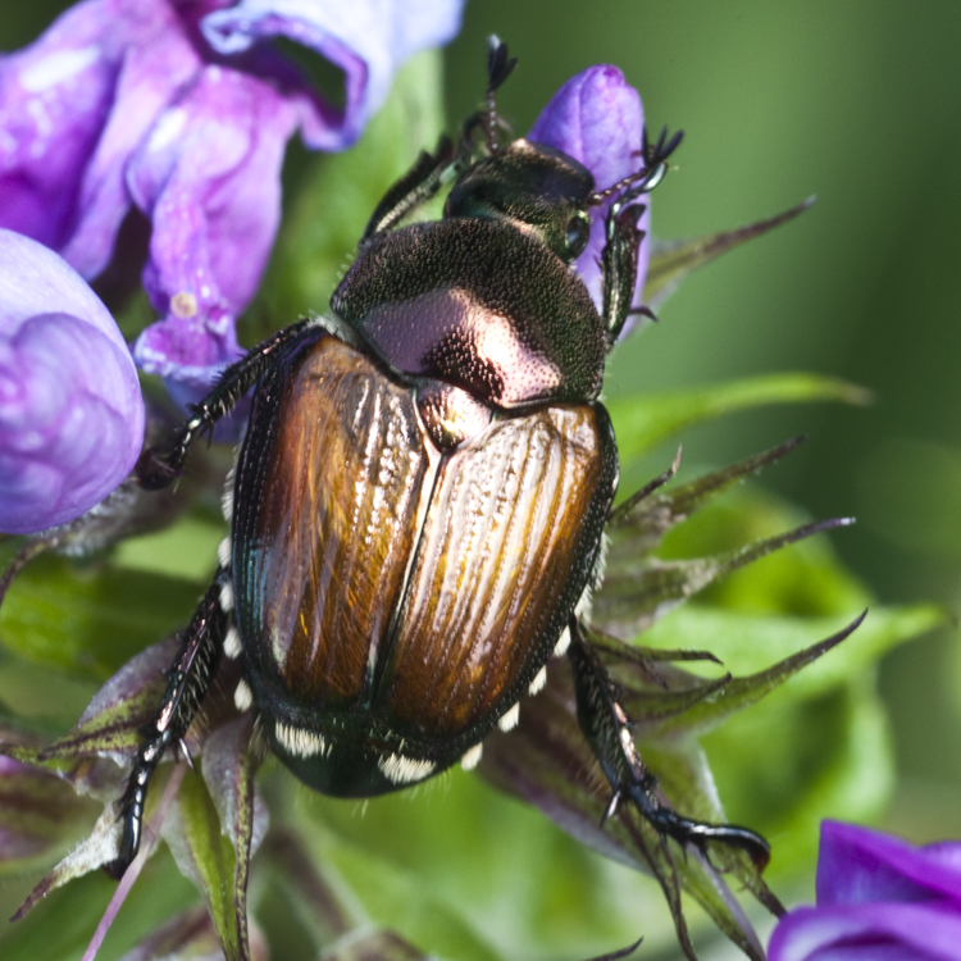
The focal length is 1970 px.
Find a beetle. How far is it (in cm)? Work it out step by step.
Pixel: (423, 486)
Opposite edges: (333, 793), (506, 50)
Size in the image = √((506 - 333)² + (793 - 50)²) = 763 px
True size ≈ 1.3 cm
Depth = focal length · true size / size in the image = 1970 · 1.3 / 763 = 3.4 cm
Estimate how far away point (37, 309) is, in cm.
3.0
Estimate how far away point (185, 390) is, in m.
0.035
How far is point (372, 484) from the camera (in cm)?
3.2
